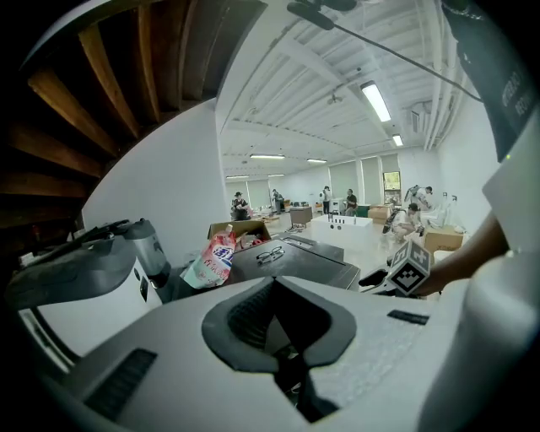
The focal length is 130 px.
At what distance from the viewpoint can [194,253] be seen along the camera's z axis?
1.256m

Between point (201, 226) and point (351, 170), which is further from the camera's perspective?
point (351, 170)

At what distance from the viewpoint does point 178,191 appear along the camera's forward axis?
1.244 meters

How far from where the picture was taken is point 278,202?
5.508 m

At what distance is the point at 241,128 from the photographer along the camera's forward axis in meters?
2.179

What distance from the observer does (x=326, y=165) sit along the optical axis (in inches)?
191.19

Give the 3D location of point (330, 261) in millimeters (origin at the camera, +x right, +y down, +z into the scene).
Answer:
(236, 189, 473)

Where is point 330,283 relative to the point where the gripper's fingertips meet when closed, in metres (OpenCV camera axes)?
(0.175, 0.160, 0.243)

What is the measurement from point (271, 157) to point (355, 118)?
100.79 inches

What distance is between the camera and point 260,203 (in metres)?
5.828

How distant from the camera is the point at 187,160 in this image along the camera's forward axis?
1.266 meters

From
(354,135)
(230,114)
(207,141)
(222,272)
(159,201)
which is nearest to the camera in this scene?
(222,272)

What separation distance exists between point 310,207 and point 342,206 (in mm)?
1466

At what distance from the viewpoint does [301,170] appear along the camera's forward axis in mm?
5272

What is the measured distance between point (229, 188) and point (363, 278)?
6.158 meters

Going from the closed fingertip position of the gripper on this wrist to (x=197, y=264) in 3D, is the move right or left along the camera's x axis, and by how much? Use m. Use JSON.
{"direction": "left", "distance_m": 0.260}

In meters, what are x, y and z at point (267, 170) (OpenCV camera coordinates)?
(-0.168, -1.918, 5.332)

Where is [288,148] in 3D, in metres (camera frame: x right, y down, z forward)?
(0.545, -2.245, 3.956)

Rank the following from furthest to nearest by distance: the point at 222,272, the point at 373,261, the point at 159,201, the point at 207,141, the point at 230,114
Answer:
the point at 373,261
the point at 230,114
the point at 207,141
the point at 159,201
the point at 222,272

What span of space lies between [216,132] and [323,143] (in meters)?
3.347

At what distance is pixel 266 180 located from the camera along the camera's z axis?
5643 mm

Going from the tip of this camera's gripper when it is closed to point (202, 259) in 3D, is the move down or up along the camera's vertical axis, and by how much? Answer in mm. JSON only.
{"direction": "down", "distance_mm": 101}

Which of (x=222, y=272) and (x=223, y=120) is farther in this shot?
(x=223, y=120)

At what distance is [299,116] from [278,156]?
1.812 metres

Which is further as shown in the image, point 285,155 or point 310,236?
point 285,155

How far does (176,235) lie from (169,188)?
54.3 centimetres

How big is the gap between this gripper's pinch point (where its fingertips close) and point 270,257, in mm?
492
